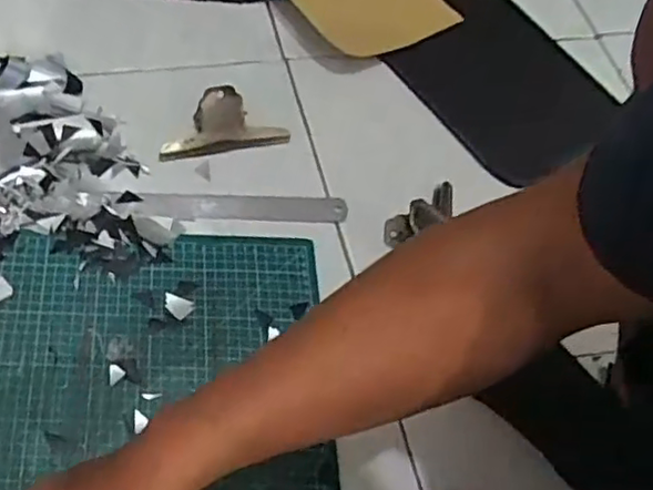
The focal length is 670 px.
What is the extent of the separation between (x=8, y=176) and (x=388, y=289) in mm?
446

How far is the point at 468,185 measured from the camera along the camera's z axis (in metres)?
0.775

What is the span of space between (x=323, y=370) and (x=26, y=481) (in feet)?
0.976

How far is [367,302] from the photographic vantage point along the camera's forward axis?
36.5 centimetres

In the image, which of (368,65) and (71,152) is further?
(368,65)

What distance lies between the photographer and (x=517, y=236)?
1.113ft

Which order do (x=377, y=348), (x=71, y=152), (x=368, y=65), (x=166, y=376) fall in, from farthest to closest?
(x=368, y=65)
(x=71, y=152)
(x=166, y=376)
(x=377, y=348)

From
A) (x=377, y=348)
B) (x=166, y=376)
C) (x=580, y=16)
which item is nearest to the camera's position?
(x=377, y=348)

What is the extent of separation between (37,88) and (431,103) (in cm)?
44.4

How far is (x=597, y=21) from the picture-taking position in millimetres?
1015

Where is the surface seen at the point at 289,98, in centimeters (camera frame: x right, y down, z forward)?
(-4.6, -16.2, 76.7)

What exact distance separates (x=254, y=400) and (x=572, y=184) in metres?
0.184

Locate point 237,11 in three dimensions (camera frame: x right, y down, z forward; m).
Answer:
(-0.112, -0.281, 0.827)

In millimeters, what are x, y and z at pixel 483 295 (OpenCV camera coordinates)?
(73, 26, 349)

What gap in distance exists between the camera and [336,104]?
79.1cm

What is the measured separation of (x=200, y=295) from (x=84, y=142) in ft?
0.694

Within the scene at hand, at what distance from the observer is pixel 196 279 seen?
62.3 centimetres

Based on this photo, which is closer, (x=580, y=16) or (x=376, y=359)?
(x=376, y=359)

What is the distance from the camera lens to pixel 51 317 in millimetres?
566

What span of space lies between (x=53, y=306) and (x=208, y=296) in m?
0.144

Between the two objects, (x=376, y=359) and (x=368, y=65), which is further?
(x=368, y=65)

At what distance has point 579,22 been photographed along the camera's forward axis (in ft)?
3.313

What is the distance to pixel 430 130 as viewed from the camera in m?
0.808
